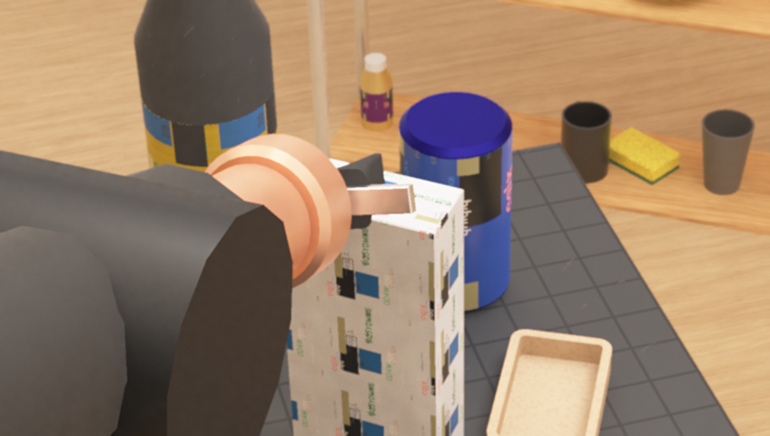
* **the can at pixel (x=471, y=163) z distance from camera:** 105.3 centimetres
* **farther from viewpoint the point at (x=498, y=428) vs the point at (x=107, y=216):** the point at (x=498, y=428)
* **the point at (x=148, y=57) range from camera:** 101.3 centimetres
